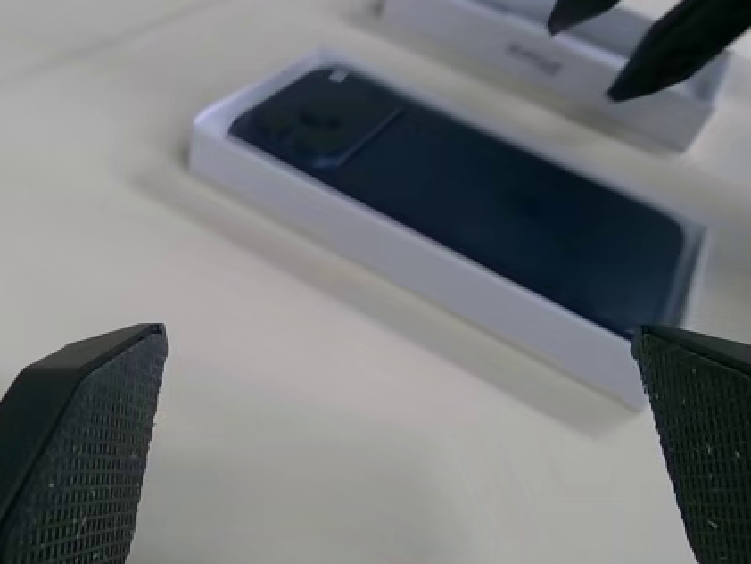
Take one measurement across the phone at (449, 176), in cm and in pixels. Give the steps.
Real span ≈ 15.8 cm
Edges: (279, 92), (686, 295)
Span in pixels = √((686 - 279)² + (295 - 92)²) = 455 px
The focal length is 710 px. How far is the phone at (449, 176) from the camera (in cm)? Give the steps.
Distance from the camera = focal length × real span / span in pixels = 710 × 15.8 / 455 = 24.7 cm
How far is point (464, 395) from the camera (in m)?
0.198
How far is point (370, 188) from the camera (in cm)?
23.0
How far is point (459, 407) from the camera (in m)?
0.194
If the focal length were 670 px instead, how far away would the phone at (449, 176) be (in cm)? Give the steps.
Distance from the camera = focal length × real span / span in pixels = 670 × 15.8 / 455 = 23.3 cm
